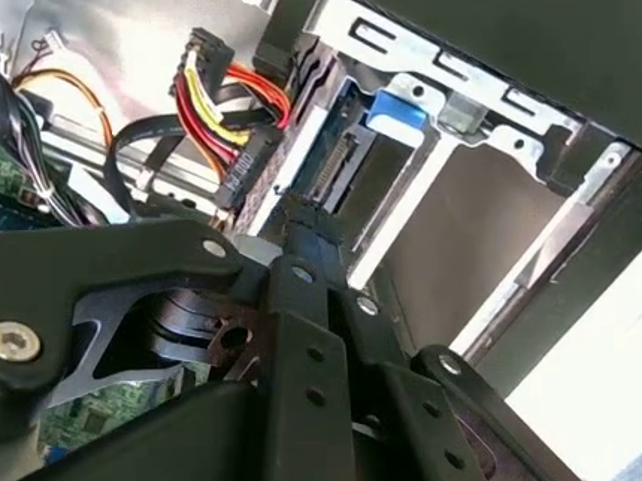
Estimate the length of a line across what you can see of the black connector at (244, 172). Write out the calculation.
Actual size ~ 2.5 cm
Opposite edges: (223, 208), (273, 125)
Size in pixels = sqrt((273 - 223)**2 + (208 - 125)**2) = 97 px
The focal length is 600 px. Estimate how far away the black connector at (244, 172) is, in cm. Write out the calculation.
Depth = focal length * actual size / size in pixels = 600 * 2.5 / 97 = 15.5 cm
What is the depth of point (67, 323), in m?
0.079
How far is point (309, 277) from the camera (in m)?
0.125
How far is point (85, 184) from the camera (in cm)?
17.8
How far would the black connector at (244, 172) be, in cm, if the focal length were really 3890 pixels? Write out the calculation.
Depth = focal length * actual size / size in pixels = 3890 * 2.5 / 97 = 100.3 cm
